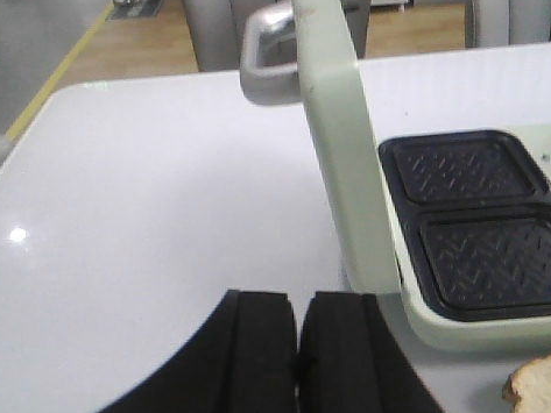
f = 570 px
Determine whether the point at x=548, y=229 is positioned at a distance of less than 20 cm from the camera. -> No.
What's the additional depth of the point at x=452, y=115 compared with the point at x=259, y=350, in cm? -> 63.2 cm.
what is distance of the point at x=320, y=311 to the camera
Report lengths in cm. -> 10.5 cm.
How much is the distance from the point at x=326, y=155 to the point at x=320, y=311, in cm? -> 19.4 cm.
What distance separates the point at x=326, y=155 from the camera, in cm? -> 29.2 cm.
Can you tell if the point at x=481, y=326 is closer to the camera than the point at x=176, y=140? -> Yes.
